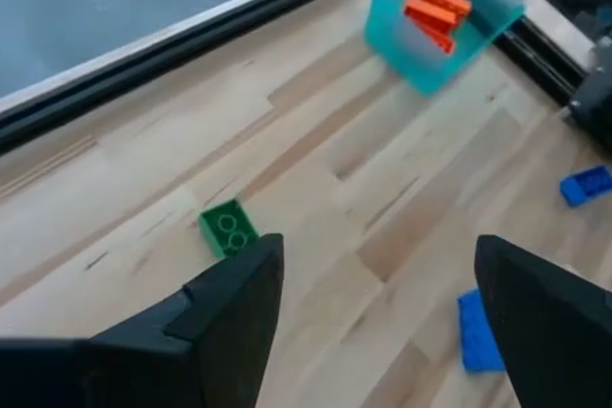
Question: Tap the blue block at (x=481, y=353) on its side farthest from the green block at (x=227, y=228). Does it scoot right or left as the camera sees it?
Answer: Left.

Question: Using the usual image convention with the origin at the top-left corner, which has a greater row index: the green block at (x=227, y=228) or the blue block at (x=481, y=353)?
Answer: The blue block.

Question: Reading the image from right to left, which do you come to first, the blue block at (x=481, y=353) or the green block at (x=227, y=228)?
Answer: The blue block.

